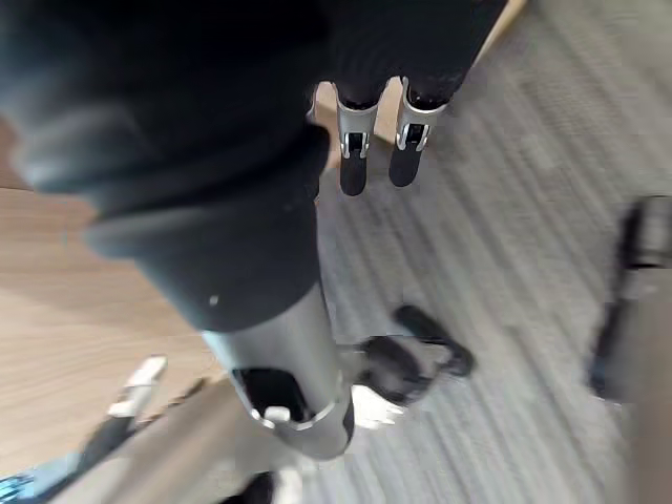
estimated depth of the point at (246, 266) = 9.8cm
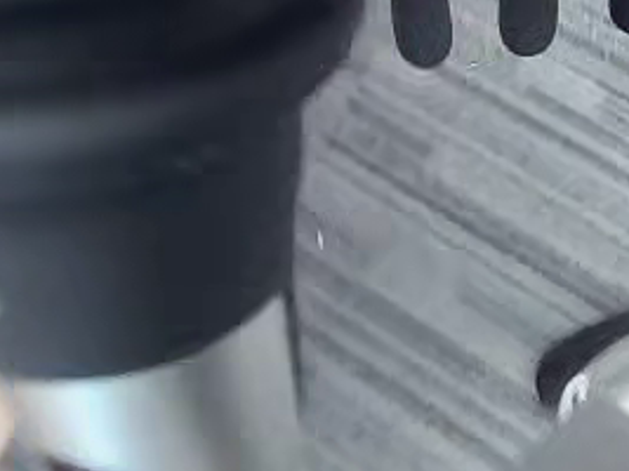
estimated depth of the point at (587, 20) = 56.3cm
